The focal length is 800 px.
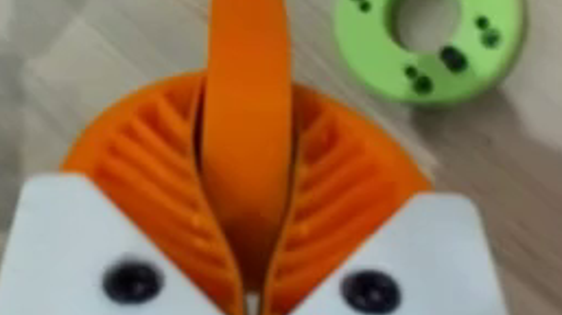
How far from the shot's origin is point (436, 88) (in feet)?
1.247

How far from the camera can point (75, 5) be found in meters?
0.466

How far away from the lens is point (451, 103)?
15.16 inches

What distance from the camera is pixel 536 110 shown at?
385mm

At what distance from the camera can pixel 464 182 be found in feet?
1.299

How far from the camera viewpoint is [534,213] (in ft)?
1.265

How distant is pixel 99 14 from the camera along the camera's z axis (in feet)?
1.512

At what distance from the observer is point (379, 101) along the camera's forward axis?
409 mm

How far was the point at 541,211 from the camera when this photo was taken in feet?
1.263

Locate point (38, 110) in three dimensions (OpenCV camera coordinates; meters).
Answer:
(-0.146, -0.028, 0.474)
